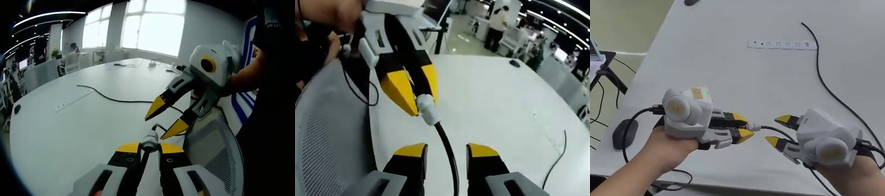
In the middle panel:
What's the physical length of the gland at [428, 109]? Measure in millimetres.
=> Best guess, 31 mm.
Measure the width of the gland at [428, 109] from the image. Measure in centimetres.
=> Around 1.6 cm across.
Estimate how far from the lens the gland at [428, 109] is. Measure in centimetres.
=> Approximately 11.7 cm.
